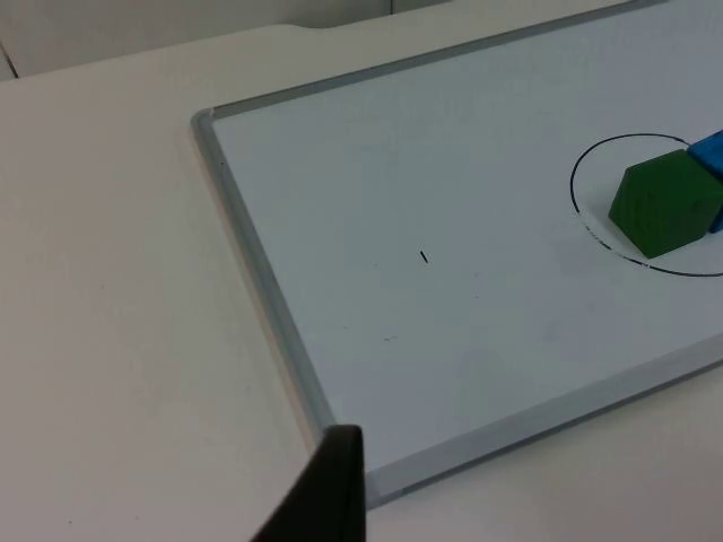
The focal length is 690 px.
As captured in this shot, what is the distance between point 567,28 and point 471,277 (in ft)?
1.139

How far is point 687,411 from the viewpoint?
1.389 feet

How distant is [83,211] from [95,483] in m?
0.233

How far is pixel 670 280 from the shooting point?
19.17 inches

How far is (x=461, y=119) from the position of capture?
60.8 centimetres

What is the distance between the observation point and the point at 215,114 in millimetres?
618

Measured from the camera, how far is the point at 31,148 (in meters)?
0.595

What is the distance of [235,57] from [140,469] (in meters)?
0.428

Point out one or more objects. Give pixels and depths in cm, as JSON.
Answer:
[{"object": "table", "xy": [103, 283], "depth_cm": 49.6}]

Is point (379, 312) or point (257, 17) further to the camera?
point (257, 17)

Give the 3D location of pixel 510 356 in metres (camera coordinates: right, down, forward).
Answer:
(0.093, 0.047, 0.449)

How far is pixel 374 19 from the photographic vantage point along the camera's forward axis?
0.722m

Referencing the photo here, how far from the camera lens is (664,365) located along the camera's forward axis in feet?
1.457

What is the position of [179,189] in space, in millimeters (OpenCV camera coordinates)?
(-150, -76, 559)

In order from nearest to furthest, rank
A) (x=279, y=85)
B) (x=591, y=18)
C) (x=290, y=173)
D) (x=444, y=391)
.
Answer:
(x=444, y=391), (x=290, y=173), (x=279, y=85), (x=591, y=18)

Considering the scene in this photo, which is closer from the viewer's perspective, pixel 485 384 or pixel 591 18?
pixel 485 384

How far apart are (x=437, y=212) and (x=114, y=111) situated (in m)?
0.312

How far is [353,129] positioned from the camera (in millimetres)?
602
